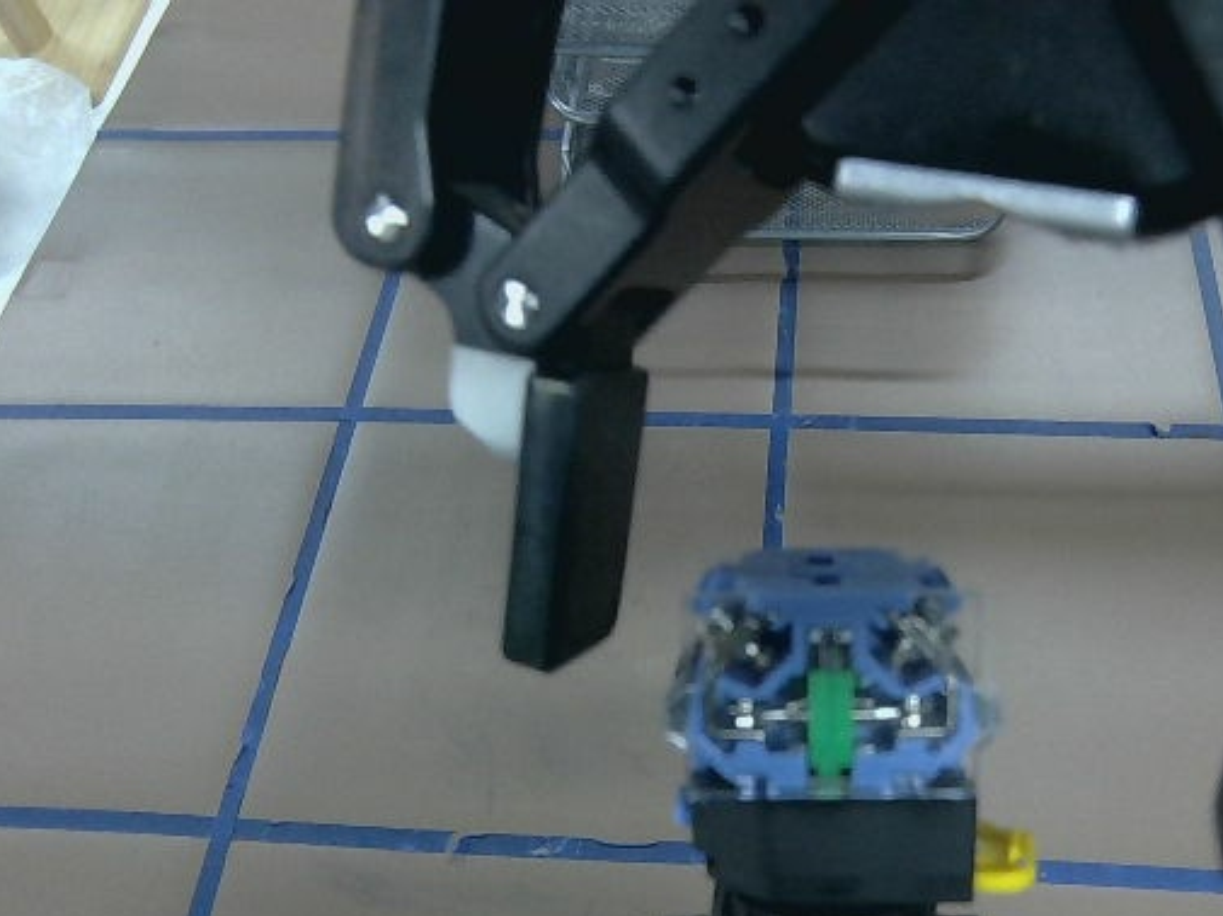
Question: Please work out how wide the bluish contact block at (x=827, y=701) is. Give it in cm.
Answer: about 3.3 cm

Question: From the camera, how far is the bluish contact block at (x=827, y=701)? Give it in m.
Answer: about 0.124 m

